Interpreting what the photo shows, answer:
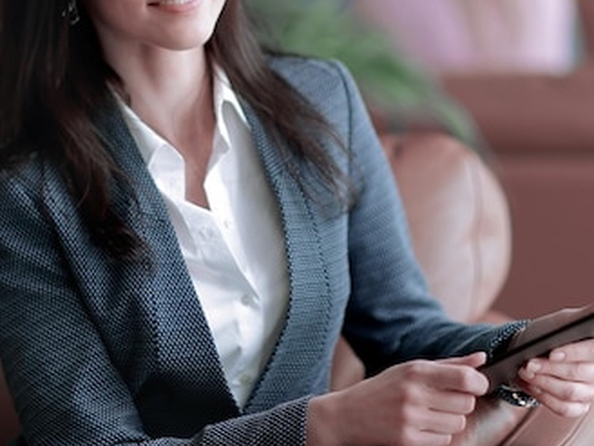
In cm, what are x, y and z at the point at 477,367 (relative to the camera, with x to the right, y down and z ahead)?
(16, 13, 288)

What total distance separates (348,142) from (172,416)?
0.43m

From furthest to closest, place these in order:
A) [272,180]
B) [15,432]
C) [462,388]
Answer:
[15,432] → [272,180] → [462,388]

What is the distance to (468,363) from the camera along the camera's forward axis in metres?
2.81

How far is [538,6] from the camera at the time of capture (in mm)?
7201

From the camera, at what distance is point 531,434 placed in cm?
307

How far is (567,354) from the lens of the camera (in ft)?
9.45

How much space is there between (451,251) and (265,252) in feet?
1.87

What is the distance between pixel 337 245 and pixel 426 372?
54cm

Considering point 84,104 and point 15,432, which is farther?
point 15,432

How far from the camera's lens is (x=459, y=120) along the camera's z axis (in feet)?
14.9

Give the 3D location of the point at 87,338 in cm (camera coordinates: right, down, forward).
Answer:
(-20, 11, 306)

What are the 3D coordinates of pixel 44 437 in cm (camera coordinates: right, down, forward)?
(-24, 20, 300)

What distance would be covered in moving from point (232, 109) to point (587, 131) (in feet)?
4.71

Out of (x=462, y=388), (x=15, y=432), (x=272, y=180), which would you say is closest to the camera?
(x=462, y=388)

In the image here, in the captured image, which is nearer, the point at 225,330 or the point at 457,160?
the point at 225,330

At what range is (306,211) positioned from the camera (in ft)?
10.7

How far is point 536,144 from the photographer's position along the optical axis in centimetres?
477

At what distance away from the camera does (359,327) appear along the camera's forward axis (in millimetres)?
3482

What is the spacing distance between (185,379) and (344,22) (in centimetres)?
187

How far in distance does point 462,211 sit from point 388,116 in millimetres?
1068

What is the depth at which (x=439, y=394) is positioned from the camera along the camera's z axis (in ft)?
9.17

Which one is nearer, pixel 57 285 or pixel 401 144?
pixel 57 285
